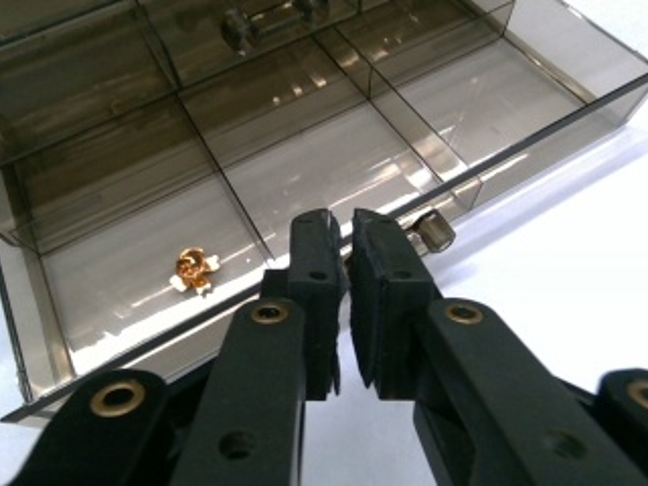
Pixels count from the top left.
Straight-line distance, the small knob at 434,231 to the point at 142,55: 0.104 metres.
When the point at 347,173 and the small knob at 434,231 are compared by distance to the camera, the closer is the small knob at 434,231.
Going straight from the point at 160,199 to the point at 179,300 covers 0.045 metres.
